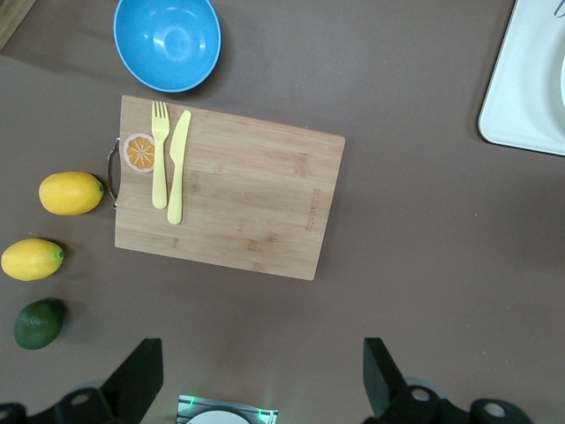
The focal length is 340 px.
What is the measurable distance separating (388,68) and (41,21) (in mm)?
491

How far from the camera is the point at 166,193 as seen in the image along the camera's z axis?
1.706ft

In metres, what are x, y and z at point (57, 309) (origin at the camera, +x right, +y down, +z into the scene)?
(-0.385, 0.158, 0.573)

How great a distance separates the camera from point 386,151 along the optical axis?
0.52 m

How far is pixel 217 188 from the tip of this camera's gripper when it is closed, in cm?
38.4

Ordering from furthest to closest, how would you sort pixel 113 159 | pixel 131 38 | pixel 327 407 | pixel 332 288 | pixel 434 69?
pixel 327 407
pixel 332 288
pixel 113 159
pixel 434 69
pixel 131 38

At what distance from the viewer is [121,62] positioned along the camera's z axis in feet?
1.60

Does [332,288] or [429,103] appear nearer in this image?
[429,103]

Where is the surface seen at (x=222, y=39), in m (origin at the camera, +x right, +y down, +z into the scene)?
(-0.089, -0.249, 0.479)

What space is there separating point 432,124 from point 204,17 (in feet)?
1.17

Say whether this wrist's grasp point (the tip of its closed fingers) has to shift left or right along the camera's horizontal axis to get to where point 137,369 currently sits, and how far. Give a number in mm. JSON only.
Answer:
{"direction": "left", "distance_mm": 44}

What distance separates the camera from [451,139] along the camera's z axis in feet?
1.70

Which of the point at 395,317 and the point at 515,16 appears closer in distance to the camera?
the point at 515,16

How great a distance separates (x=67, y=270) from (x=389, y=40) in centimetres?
62.6

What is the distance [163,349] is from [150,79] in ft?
1.50

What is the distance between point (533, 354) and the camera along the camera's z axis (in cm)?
62.4

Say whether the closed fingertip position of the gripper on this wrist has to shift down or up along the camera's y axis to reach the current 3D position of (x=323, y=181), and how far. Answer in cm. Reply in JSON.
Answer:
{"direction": "up", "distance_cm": 11.4}

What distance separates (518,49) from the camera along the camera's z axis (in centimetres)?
48.1

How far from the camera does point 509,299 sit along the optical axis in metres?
0.59

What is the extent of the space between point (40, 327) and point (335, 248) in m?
0.49

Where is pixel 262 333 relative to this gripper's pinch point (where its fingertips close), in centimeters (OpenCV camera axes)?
(-3.0, 14.7, 44.5)

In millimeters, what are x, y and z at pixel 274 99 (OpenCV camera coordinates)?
(-16, -171, 501)

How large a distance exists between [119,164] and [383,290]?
476 mm

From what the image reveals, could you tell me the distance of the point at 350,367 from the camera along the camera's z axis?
0.63 m

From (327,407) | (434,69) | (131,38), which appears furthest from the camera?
(327,407)

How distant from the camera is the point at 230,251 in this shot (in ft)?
1.81

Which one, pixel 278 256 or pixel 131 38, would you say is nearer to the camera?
pixel 131 38
